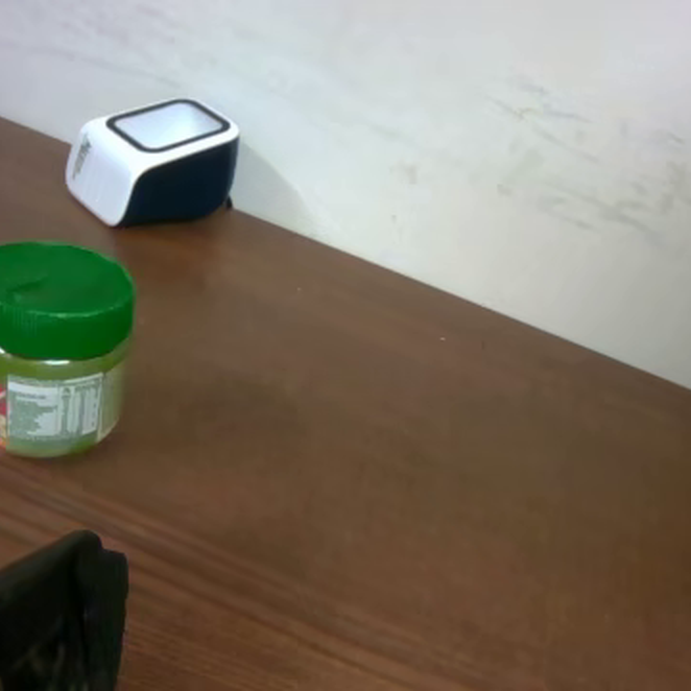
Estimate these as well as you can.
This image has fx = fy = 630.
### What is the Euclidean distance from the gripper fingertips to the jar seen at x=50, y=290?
0.240 metres

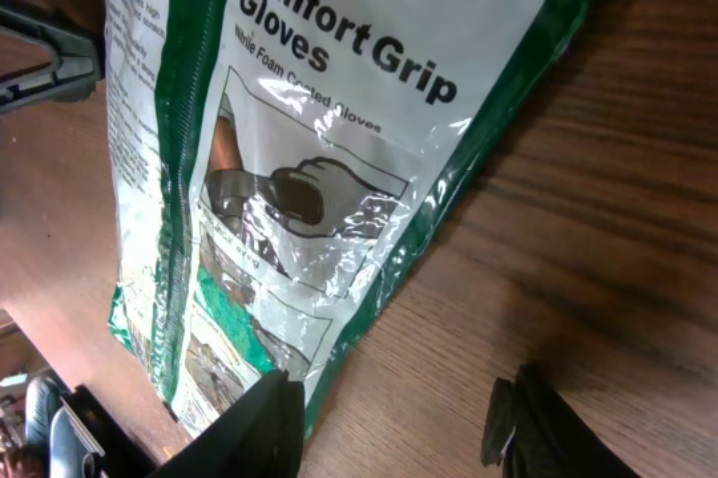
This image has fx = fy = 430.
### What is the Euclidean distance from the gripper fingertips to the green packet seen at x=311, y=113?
0.062 metres

